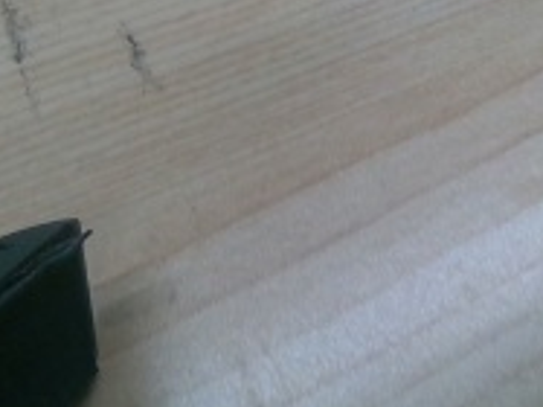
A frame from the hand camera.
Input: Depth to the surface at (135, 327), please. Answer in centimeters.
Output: ~10.1 centimeters
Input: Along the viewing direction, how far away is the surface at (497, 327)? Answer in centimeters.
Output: ~9.5 centimeters
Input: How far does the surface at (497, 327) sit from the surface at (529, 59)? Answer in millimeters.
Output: ~54 millimeters
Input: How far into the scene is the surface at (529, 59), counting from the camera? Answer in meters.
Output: ~0.117 meters
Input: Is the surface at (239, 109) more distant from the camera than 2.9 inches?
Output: Yes
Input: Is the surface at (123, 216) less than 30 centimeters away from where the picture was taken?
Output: Yes
